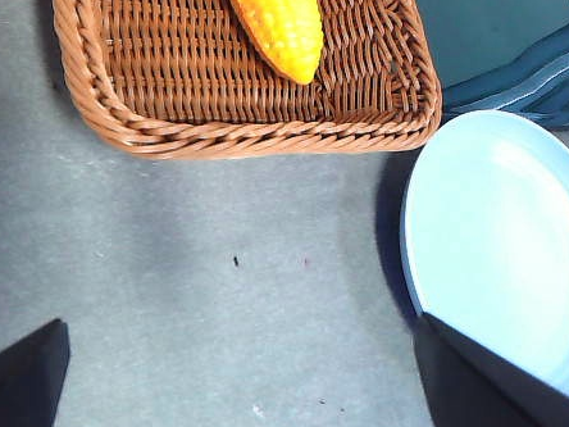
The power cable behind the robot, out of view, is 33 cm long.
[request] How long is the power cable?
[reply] The power cable is 33 cm long.
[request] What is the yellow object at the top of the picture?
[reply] an ear of corn
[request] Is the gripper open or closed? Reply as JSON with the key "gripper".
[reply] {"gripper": "open"}
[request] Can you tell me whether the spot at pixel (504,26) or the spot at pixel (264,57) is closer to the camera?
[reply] The spot at pixel (264,57).
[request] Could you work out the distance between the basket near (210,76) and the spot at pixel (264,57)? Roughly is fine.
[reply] Approx. 3 centimetres.
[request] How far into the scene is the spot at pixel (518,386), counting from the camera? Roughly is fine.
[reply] Approx. 9 centimetres.
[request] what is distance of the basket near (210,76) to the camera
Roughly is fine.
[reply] Approx. 32 centimetres.
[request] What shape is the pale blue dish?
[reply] oval
